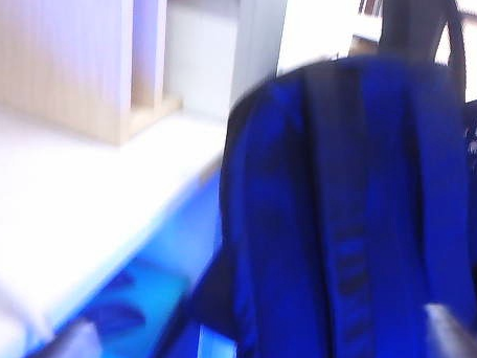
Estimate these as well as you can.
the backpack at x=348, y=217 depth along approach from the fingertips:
27.2 cm
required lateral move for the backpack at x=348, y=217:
right
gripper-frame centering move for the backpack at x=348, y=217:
4.6 cm right, 19.2 cm down
